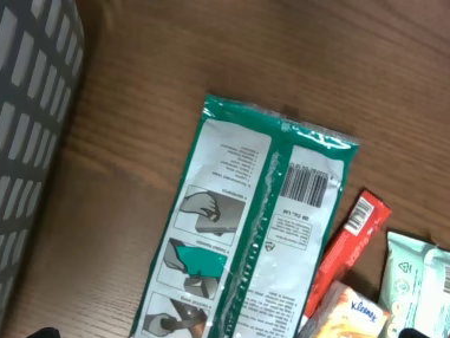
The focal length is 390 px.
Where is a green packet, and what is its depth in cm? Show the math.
Position in the image: (263, 179)
Edge pixels: (155, 257), (303, 305)
Apparent span = √((303 - 155)² + (305 - 257)²) = 156 px
Real span ≈ 13.1 cm
Depth = focal length · real span / apparent span = 390 · 13.1 / 156 = 32.8 cm
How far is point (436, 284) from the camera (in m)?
0.332
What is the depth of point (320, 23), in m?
0.351
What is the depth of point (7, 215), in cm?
23.6
